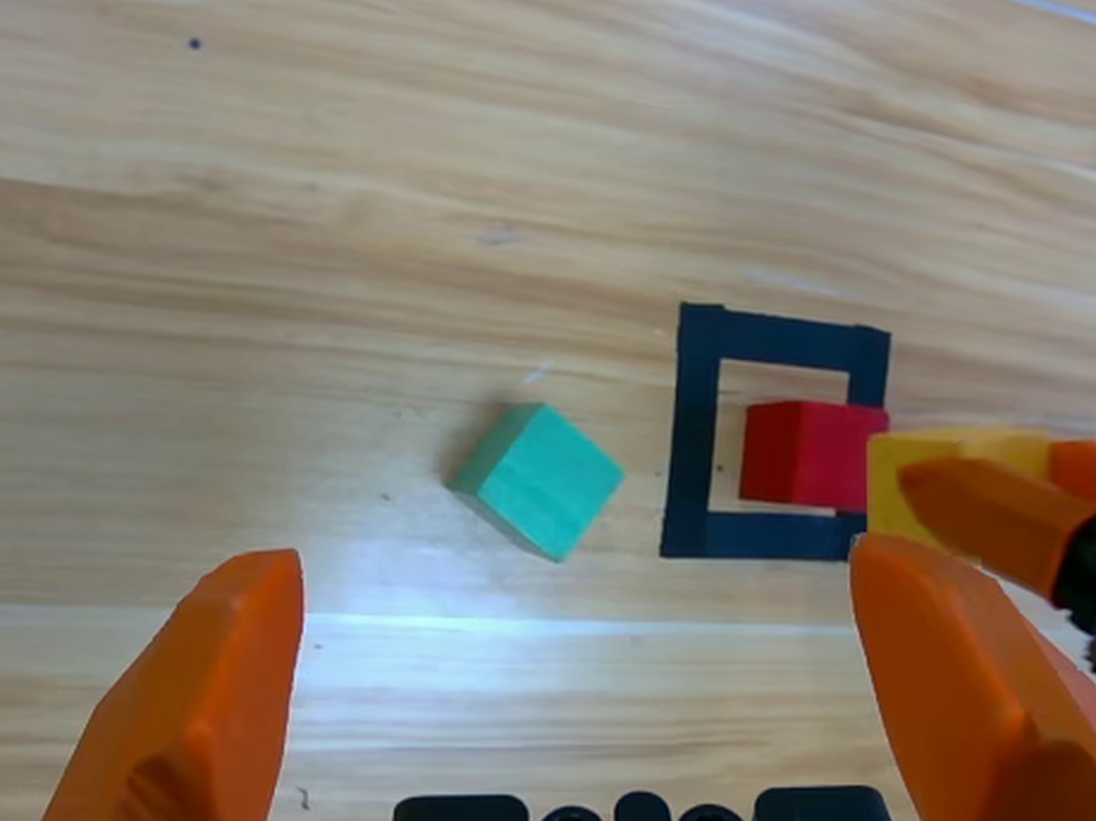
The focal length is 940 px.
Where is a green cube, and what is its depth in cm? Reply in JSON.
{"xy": [538, 478], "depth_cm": 32.3}
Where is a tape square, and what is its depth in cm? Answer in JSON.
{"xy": [698, 437], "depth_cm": 38.5}
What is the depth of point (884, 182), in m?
0.401
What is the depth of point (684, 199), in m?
0.374
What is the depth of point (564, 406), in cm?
36.6
